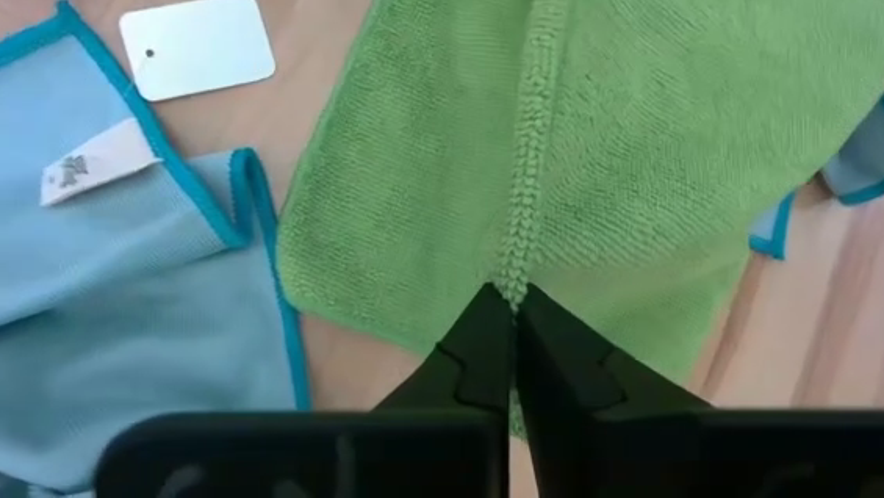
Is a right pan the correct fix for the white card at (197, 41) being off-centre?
no
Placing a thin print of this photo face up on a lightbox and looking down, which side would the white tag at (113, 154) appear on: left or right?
left
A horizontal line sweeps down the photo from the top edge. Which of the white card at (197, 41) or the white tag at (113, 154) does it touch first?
the white card
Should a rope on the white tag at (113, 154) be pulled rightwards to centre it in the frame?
yes
